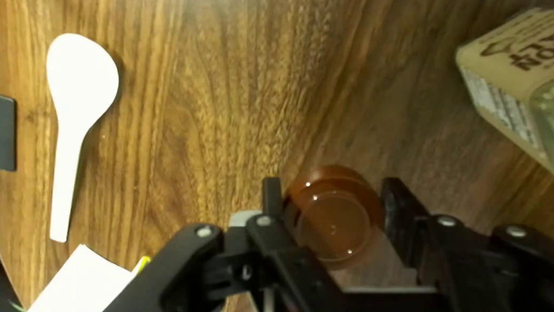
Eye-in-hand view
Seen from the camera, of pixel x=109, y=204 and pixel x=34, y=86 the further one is pixel x=109, y=204.
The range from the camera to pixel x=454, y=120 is 8.6 in.
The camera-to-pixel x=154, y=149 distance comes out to 9.1 in.
